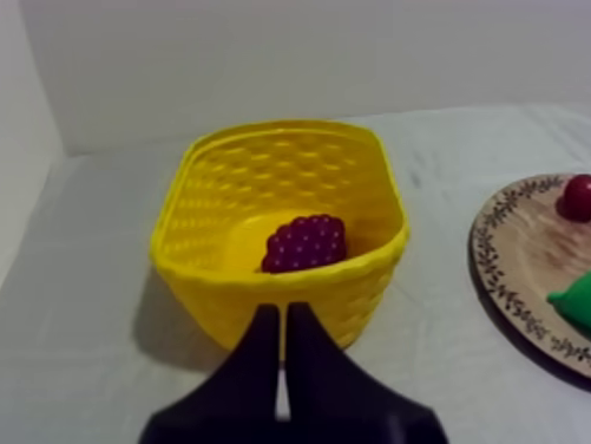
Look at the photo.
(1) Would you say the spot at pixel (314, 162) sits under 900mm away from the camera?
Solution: Yes
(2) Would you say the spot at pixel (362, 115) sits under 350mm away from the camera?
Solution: No
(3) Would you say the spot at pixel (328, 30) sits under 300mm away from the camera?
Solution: No
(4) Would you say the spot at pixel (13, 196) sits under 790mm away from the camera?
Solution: Yes
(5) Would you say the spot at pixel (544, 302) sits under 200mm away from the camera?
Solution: No
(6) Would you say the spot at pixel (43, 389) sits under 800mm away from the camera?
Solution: Yes
